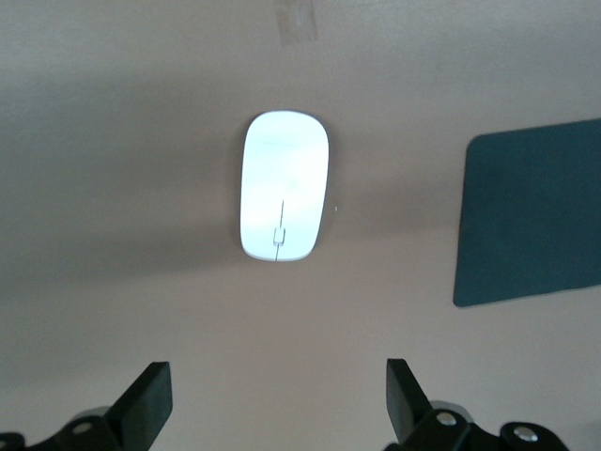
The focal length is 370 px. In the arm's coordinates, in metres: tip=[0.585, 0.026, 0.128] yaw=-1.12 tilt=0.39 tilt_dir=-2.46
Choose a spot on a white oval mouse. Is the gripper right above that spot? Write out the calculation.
White oval mouse: pixel (286, 149)
Going straight down, the gripper lands at: (273, 238)
Error right in the picture ≈ 0.012 m
Error up in the picture ≈ 0.066 m
Picture right, in the arm's axes = (cos(yaw), sin(yaw)) = (cos(-1.12), sin(-1.12)) = (0.436, -0.900)
Picture up, in the arm's axes = (-sin(yaw), cos(yaw)) = (0.900, 0.436)
Move = error right · picture right + error up · picture up = 0.012 · (0.436, -0.900) + 0.066 · (0.900, 0.436) = (0.065, 0.018) m
Target = tip + move = (0.585, 0.026) + (0.065, 0.018) = (0.650, 0.044) m
Distance to move = √(0.065² + 0.018²) = 0.067 m
Lined up (within 0.02 m)? 0.067 ≥ 0.02, so no
